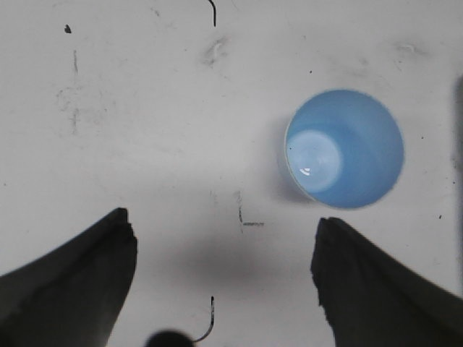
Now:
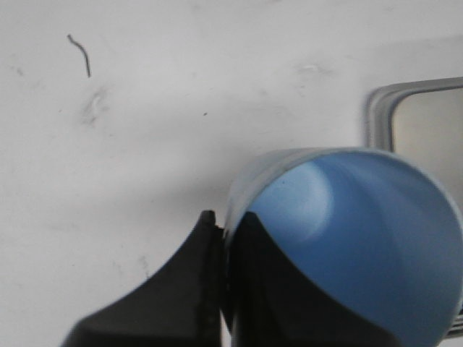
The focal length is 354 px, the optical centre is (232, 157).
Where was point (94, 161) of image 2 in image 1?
[207, 97]
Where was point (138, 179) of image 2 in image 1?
[243, 120]
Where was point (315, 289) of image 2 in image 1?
on the gripper
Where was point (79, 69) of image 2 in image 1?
[208, 18]
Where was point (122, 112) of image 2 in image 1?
[238, 59]
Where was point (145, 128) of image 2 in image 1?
[256, 76]
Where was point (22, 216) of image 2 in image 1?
[135, 136]
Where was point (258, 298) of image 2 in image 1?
on the gripper
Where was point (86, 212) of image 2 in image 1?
[192, 141]
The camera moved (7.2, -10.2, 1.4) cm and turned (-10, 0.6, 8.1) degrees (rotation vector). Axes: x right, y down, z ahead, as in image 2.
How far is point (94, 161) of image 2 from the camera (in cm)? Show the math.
Same point in image 1: (207, 97)
Lens distortion: small
Corrected for the turn = (207, 97) rotated by (10, -0.6, -8.1) degrees = (189, 36)
Shift in y = 36 - 161 = -125 px
Pixels from centre = 36 - 157 = -121 px
Depth = (focal length * move down - pixels from centre * move ahead) / shift = (354 * (-10.2) - (-121) * 1.4) / (-125) = (-3610.8 - (-169.4)) / (-125) = -3441.4 / (-125) = 27.5 cm
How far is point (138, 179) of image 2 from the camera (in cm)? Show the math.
Same point in image 1: (243, 120)
Lens distortion: small
Corrected for the turn = (243, 120) rotated by (10, -0.6, -8.1) degrees = (230, 55)
Shift in y = 55 - 179 = -124 px
Pixels from centre = 55 - 157 = -102 px
Depth = (focal length * move down - pixels from centre * move ahead) / shift = (354 * (-10.2) - (-102) * 1.4) / (-124) = (-3610.8 - (-142.8)) / (-124) = -3468 / (-124) = 28.0 cm
